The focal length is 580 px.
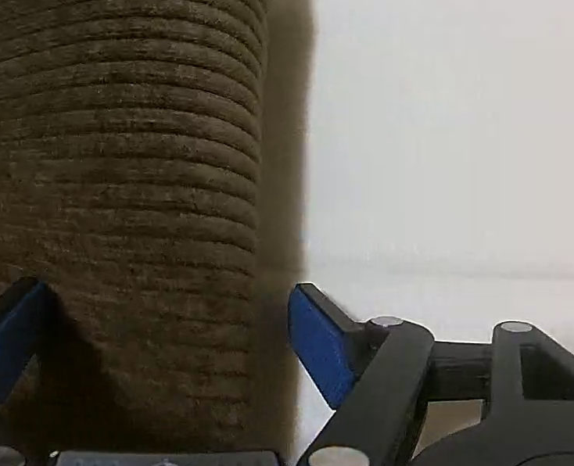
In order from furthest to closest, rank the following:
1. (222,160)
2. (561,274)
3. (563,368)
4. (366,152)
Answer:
(366,152) > (561,274) > (222,160) > (563,368)

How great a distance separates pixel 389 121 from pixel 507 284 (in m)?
0.067

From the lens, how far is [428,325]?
0.570 ft

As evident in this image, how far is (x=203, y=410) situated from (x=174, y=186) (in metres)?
0.053

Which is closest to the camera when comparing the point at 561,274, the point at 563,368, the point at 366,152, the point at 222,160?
the point at 563,368

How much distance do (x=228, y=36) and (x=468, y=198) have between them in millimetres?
91

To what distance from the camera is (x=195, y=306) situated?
0.133 meters

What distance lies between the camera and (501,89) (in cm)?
18.4

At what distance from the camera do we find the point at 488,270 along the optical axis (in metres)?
0.173

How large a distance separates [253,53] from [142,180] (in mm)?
44

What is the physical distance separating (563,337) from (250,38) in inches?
4.94

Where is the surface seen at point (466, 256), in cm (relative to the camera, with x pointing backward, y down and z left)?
(-17.6, 0.8, -5.6)

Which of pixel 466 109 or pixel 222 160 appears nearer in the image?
pixel 222 160

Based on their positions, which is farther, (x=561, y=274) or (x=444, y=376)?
(x=561, y=274)

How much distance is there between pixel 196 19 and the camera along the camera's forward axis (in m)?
0.137

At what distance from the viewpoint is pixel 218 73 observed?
0.138 meters

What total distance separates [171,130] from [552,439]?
10.6 centimetres

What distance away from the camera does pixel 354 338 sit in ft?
0.342

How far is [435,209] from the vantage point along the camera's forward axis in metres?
0.183

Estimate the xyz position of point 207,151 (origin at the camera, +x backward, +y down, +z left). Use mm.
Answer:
(-136, -19, 19)

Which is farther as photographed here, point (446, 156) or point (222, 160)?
point (446, 156)

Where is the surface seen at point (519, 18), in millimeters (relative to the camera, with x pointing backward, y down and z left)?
(-186, -72, -86)

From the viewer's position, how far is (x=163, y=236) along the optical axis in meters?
0.134
